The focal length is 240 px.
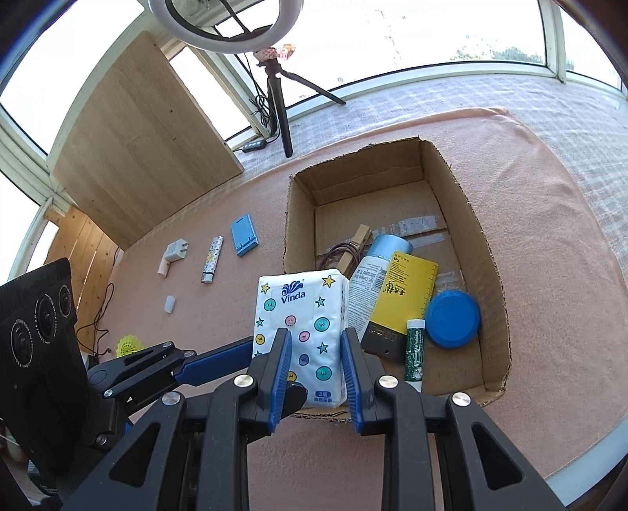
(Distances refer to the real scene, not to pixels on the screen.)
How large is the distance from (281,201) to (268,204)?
0.02 metres

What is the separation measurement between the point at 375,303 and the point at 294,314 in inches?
3.72

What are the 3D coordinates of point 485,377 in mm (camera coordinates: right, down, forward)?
(143, 87, 153)

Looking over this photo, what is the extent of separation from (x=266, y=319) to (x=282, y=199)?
0.27 meters

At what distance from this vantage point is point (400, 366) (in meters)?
0.19

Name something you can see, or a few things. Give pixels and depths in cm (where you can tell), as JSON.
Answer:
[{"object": "white charger plug", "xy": [174, 251], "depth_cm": 40.4}, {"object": "pink cloth", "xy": [550, 219]}, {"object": "wire coil", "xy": [333, 251]}, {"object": "open cardboard box", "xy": [486, 253], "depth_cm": 15.1}, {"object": "blue disc", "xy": [453, 318], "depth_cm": 17.6}, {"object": "ring-light tripod", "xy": [281, 110]}]

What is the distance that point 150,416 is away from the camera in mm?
54

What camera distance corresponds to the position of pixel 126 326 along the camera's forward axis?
0.44 metres

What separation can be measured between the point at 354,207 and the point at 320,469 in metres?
0.29

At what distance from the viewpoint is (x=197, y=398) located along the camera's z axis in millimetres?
71

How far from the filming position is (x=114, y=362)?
11.3 cm

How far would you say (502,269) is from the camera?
189 millimetres

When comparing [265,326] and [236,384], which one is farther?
[265,326]

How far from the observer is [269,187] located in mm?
391

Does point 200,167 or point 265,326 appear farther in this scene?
point 200,167

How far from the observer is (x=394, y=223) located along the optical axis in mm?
257

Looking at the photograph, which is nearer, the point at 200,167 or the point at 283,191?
the point at 283,191

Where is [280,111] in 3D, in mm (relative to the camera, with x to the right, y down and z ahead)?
(-62, -289, 363)
